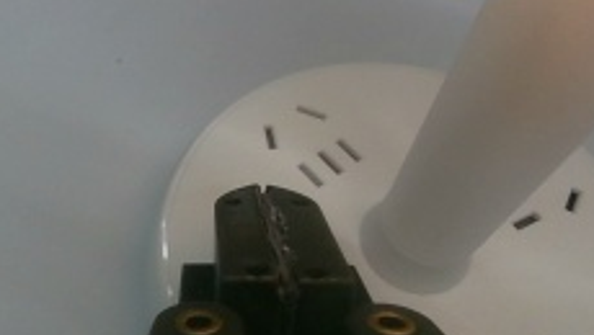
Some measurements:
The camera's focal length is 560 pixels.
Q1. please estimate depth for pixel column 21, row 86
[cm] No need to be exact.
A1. 18 cm

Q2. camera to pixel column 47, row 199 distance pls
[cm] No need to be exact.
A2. 15 cm

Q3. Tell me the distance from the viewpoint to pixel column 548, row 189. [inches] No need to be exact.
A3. 6 in

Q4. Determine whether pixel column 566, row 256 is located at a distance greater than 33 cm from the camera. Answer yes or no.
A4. no

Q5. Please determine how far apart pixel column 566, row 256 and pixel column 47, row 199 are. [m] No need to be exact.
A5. 0.13 m

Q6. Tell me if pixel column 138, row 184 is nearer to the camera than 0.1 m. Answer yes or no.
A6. no

